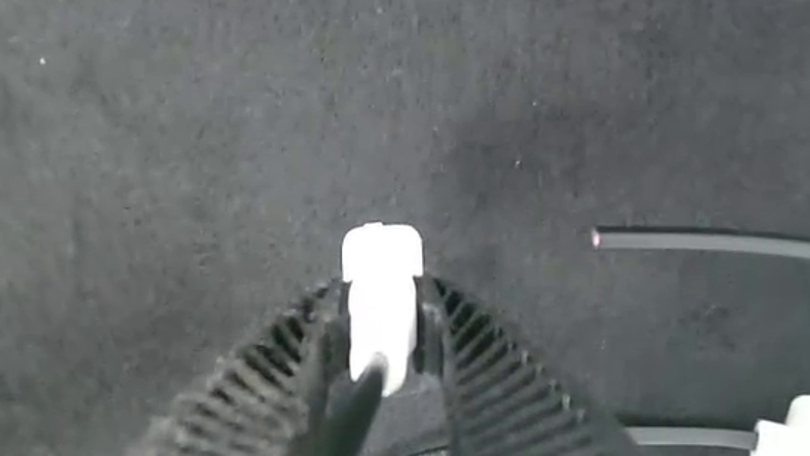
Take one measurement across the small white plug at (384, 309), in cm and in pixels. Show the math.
True size ≈ 1.2 cm
Opposite edges: (348, 309), (413, 309)
Apparent size = 413 − 348 = 65 px
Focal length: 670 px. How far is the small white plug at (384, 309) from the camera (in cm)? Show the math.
Depth = focal length × true size ÷ apparent size = 670 × 1.2 ÷ 65 = 12.4 cm
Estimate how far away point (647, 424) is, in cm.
17.8
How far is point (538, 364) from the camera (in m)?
0.098
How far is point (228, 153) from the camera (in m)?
0.158
